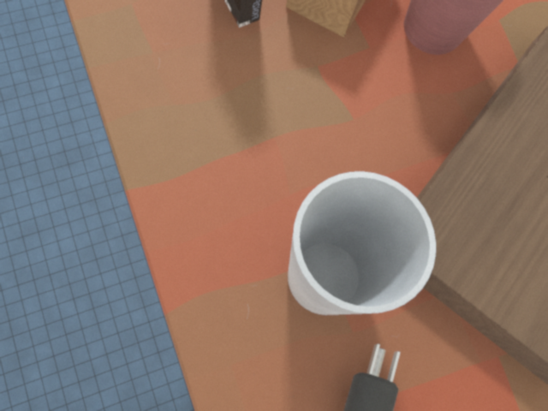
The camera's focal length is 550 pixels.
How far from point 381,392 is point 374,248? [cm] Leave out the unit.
8.1

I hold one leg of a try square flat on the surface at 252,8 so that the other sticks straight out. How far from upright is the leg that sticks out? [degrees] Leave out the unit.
90

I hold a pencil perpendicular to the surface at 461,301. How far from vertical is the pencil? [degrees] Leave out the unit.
89

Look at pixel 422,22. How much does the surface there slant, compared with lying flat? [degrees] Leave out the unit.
84

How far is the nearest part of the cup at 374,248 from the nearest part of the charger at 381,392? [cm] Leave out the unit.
2.4

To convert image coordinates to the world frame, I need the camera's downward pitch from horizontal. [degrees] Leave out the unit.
72

